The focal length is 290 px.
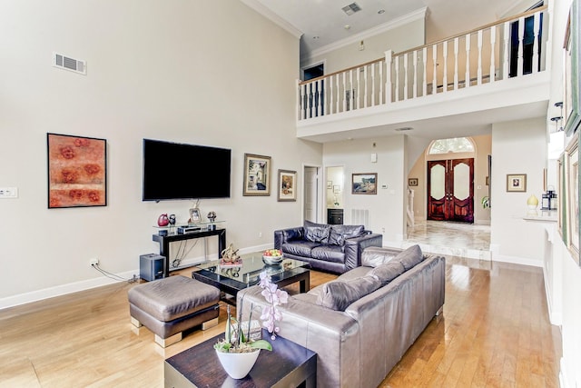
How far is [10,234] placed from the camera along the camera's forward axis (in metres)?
3.30

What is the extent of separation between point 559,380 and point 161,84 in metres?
5.52

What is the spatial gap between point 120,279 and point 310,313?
353cm

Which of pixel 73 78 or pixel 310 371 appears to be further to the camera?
pixel 73 78

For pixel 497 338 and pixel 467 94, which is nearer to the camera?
pixel 497 338

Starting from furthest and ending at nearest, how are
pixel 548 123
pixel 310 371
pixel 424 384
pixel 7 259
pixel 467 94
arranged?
pixel 467 94, pixel 548 123, pixel 7 259, pixel 424 384, pixel 310 371

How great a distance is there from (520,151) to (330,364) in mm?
5588

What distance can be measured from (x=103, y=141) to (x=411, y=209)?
922 centimetres

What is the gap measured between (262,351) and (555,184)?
442cm

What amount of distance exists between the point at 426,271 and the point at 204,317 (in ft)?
6.71

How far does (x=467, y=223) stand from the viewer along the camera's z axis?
10.1 m

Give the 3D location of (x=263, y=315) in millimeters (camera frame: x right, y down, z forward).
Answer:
(-139, 631, 1525)

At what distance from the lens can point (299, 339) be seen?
170cm

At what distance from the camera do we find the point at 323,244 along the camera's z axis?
4898mm

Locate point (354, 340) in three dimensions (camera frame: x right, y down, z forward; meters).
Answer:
(0.35, 0.81, 1.62)

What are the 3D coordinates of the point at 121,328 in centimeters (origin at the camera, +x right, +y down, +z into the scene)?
(-161, 128, 280)

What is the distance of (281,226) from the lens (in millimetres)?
6738

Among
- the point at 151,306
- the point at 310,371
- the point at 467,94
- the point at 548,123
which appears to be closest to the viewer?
the point at 310,371

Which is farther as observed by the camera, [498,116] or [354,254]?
[498,116]

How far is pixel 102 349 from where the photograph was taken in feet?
7.98

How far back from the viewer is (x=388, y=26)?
6.67 m

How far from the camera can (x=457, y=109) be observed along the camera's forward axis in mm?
4750

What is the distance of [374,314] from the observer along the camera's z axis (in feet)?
5.91
